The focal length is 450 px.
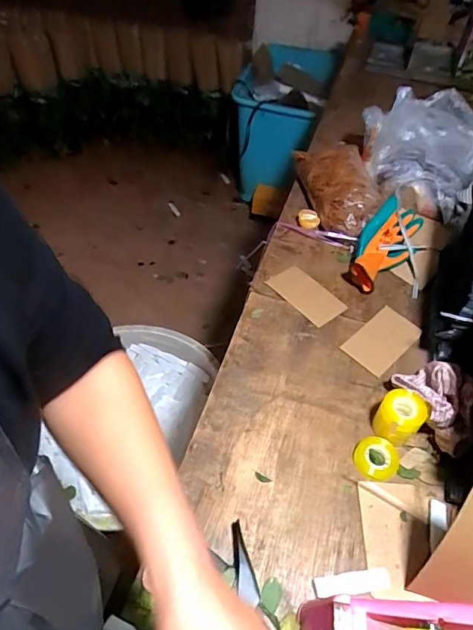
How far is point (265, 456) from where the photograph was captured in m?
0.638

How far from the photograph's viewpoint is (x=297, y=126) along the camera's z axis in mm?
1832

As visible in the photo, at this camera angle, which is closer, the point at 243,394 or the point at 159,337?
the point at 243,394

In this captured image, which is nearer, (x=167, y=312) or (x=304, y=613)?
(x=304, y=613)

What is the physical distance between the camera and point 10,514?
0.236 meters

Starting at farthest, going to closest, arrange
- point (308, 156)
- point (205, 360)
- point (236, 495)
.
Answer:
point (205, 360)
point (308, 156)
point (236, 495)

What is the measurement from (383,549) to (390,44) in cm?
182.0

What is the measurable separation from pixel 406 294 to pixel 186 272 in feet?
4.260

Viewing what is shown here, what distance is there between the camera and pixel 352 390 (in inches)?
27.87

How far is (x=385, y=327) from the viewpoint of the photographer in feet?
2.626

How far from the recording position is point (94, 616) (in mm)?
393

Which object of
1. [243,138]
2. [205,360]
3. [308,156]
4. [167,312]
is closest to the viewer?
[308,156]

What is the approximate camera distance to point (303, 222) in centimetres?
95.4

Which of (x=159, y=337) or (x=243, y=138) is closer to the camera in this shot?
(x=159, y=337)

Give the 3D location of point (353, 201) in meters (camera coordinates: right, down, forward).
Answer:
(0.234, -0.228, 0.915)

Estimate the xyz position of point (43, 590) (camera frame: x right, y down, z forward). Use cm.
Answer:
(-14.4, 20.7, 33.5)

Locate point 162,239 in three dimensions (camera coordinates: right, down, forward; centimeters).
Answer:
(-34.9, -35.3, 214.1)

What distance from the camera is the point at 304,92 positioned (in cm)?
215.9

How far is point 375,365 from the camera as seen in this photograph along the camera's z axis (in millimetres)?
738

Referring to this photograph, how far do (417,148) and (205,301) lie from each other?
1104 mm

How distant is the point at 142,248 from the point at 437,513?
1847 millimetres

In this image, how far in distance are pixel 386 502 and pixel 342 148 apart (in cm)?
80.0

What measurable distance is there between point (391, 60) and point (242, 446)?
1.646m
